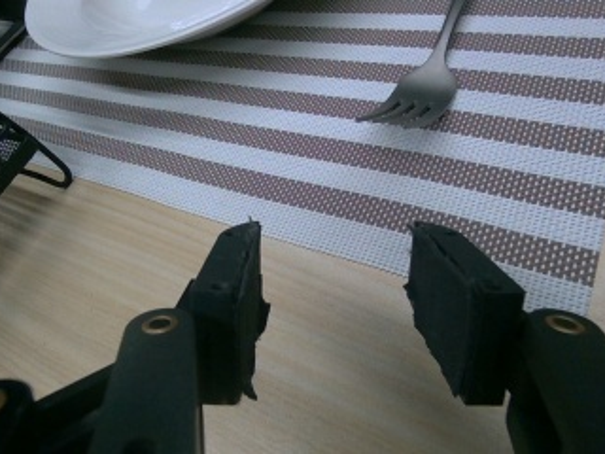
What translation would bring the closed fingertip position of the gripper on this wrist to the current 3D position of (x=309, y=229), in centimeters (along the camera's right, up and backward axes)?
(-0.6, 0.5, -3.6)

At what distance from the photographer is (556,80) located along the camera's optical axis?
15.2cm

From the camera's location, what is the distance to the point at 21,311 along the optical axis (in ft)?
0.550

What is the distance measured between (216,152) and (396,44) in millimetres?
95

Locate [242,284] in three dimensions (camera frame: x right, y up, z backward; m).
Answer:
(-0.011, -0.010, -0.074)

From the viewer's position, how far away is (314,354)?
126 mm

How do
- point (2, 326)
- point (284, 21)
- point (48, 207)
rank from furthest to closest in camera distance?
point (284, 21) > point (48, 207) > point (2, 326)

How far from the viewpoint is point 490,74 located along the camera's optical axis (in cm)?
16.2

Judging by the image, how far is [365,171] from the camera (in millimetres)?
155

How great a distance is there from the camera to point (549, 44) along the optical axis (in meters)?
0.161

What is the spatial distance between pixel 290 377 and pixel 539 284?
0.078 metres

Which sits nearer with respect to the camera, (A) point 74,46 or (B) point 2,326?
(B) point 2,326

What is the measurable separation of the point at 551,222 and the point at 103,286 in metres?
0.162

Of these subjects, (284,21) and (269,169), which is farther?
(284,21)

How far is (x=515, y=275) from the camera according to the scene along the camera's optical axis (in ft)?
0.398

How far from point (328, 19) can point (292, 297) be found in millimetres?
149

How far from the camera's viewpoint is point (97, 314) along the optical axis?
0.513 ft

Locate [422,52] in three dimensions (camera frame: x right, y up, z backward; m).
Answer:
(0.052, 0.076, -0.179)

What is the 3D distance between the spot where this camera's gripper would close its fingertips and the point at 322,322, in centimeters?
3.0

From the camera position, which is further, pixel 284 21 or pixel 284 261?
pixel 284 21

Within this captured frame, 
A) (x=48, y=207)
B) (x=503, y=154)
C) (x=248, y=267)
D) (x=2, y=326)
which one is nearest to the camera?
(x=248, y=267)

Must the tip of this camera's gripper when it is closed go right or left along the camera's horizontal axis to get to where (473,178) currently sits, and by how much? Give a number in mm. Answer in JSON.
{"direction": "right", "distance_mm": 51}

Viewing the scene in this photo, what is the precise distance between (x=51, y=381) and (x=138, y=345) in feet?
0.370

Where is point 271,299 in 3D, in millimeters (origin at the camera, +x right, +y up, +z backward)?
(-11, -25, -139)

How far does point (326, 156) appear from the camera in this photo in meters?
0.164

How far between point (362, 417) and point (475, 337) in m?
0.058

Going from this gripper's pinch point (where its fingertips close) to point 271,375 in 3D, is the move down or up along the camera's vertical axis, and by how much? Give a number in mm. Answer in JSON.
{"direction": "down", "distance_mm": 39}
